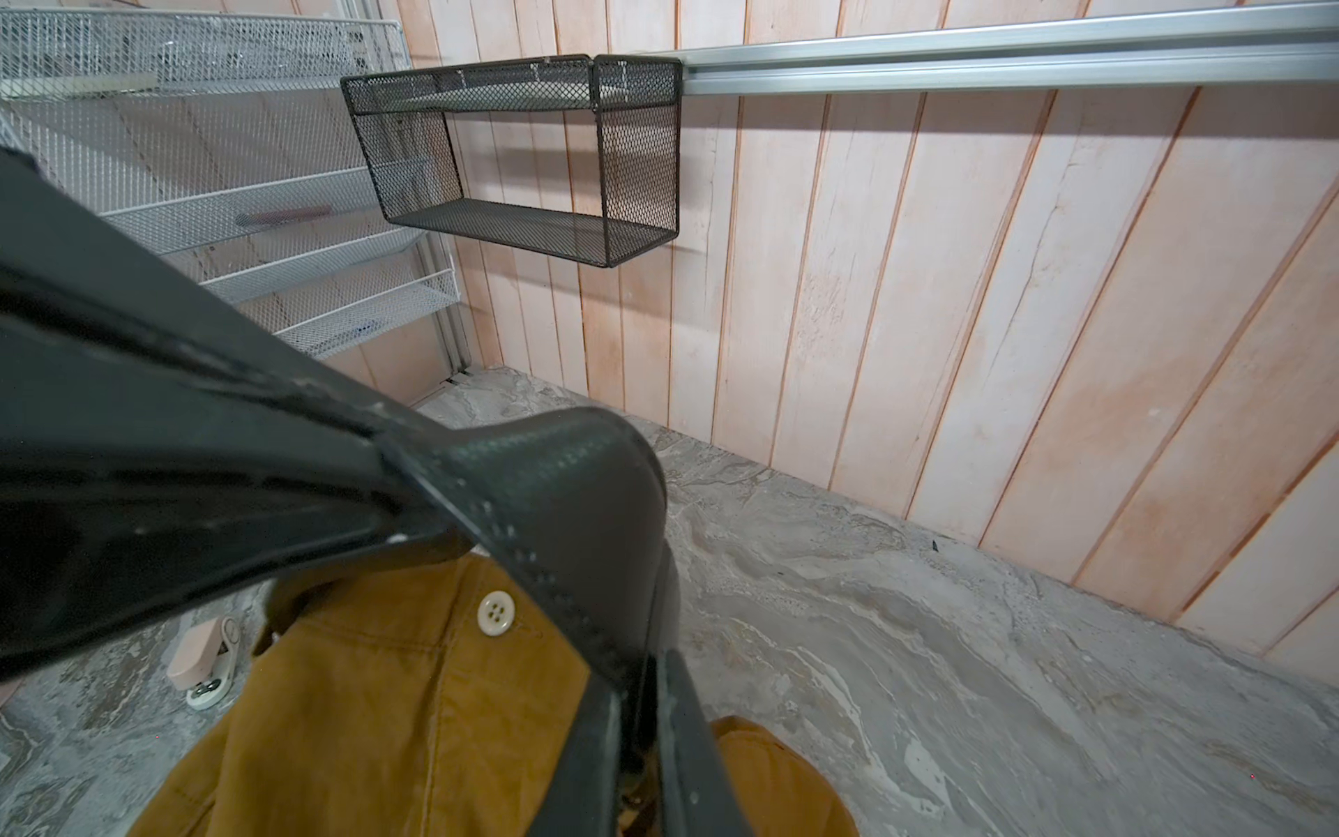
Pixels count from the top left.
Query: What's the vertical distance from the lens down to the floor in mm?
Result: The camera is at 370 mm.
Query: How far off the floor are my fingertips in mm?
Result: The drop is 275 mm.
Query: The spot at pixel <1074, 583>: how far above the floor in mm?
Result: It's 0 mm up.
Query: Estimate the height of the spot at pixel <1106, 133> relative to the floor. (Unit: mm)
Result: Its height is 323 mm.
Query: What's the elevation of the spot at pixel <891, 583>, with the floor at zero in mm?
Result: Its height is 0 mm.
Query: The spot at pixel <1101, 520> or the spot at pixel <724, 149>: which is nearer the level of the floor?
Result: It's the spot at pixel <1101, 520>.
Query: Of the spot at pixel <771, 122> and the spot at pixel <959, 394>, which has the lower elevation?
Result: It's the spot at pixel <959, 394>.
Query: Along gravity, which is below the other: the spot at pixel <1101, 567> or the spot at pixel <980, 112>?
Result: The spot at pixel <1101, 567> is lower.
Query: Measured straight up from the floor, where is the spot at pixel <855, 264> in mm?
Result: Its height is 228 mm.
